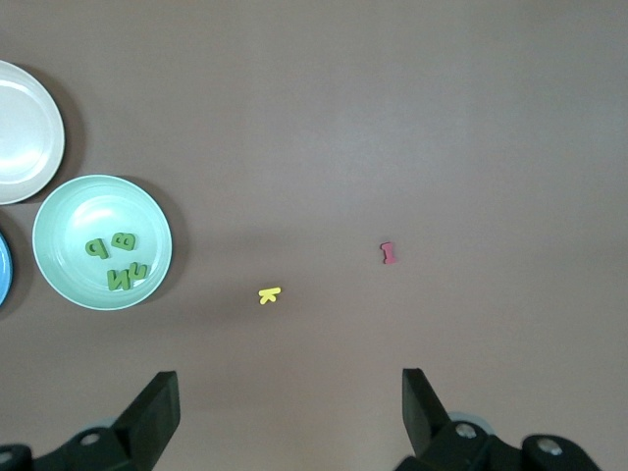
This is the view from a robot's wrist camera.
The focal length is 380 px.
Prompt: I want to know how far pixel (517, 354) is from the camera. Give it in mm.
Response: approximately 620 mm

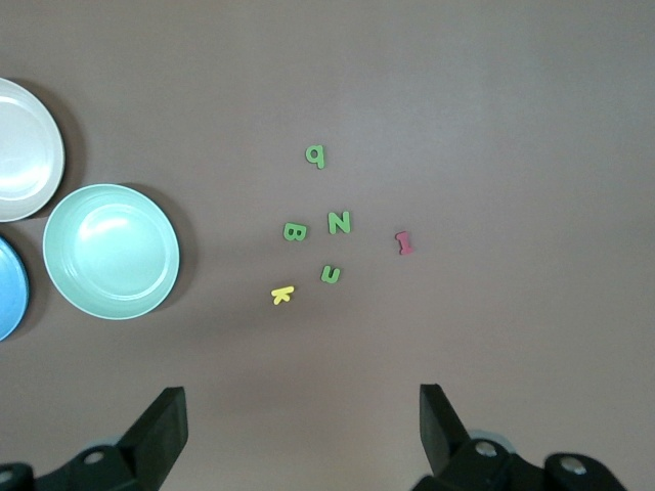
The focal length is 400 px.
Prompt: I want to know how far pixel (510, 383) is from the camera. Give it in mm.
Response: approximately 613 mm

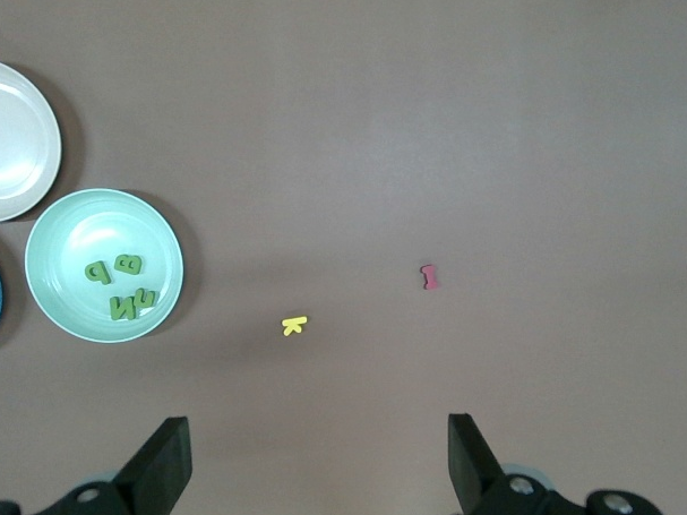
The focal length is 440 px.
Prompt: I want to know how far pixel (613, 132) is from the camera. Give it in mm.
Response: approximately 579 mm

